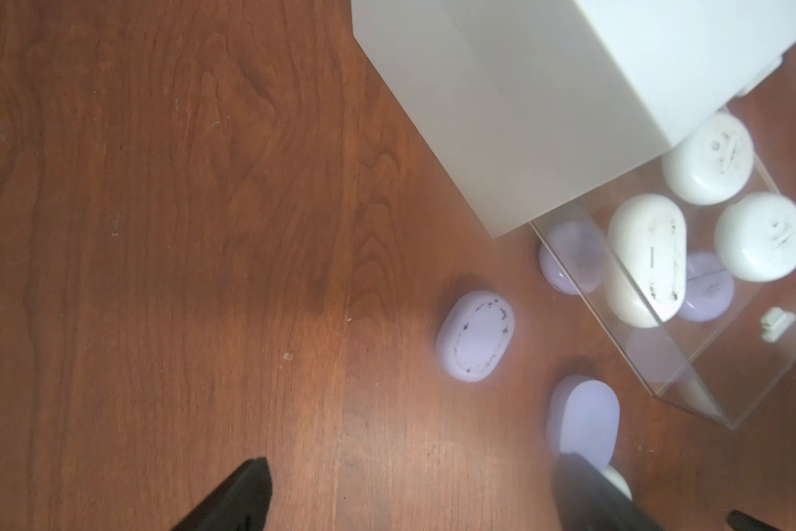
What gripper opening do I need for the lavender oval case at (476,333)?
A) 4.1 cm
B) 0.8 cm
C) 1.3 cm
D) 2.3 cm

A

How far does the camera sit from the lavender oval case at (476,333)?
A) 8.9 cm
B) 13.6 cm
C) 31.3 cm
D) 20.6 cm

D

